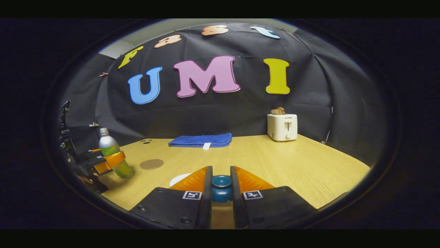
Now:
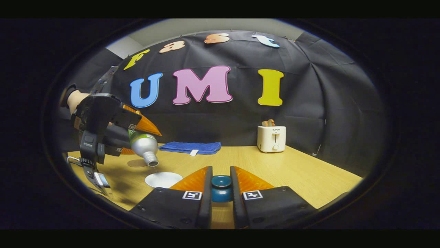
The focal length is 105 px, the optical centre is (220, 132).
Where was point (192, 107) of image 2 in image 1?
[198, 99]
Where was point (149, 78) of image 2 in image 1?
[147, 72]
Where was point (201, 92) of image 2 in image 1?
[207, 83]
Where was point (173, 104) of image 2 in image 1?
[178, 97]
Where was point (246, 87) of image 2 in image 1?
[253, 76]
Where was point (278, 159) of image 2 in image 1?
[291, 148]
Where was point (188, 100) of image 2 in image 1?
[194, 92]
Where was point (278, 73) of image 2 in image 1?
[284, 62]
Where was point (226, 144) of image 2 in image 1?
[237, 134]
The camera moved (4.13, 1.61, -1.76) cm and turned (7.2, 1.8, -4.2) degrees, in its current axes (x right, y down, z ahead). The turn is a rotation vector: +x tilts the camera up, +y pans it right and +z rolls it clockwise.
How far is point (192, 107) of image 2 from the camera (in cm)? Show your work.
Same point in image 1: (198, 99)
Lens distortion: too large to triangulate
Depth ~ 59.7 cm
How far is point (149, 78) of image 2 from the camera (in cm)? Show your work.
Same point in image 1: (147, 72)
Lens distortion: too large to triangulate
Depth ~ 50.0 cm
